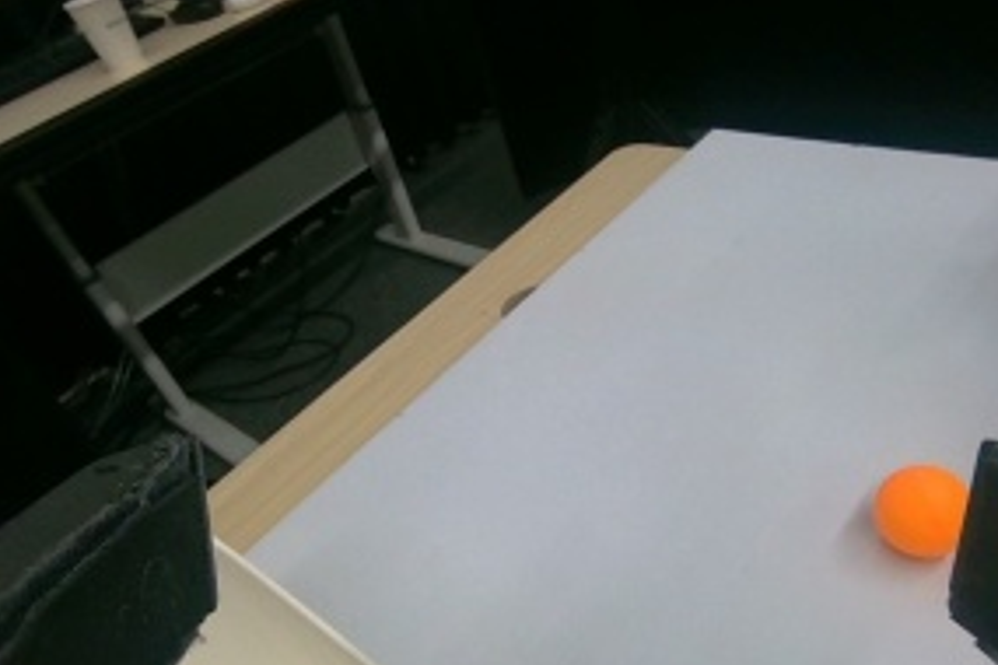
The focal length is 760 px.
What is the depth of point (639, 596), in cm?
36.4
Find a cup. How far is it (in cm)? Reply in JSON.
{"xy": [103, 26], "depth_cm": 107.3}
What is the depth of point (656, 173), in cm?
68.9
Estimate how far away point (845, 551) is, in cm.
35.4
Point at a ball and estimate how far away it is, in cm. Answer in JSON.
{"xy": [922, 512], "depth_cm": 31.9}
